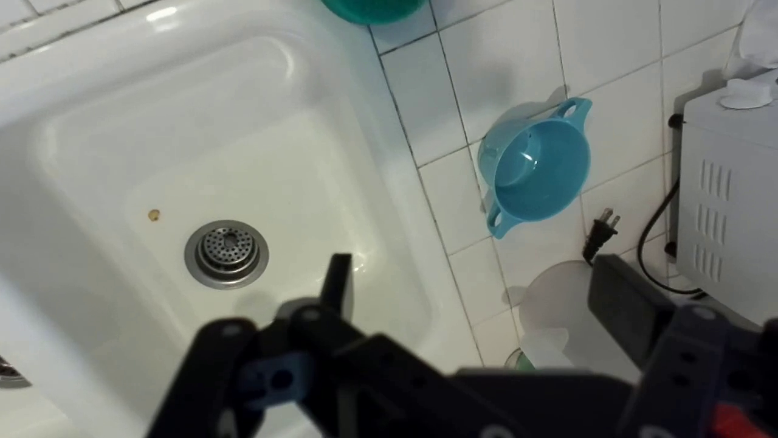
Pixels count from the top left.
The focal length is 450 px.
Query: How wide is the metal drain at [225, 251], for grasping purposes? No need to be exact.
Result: 112 millimetres.
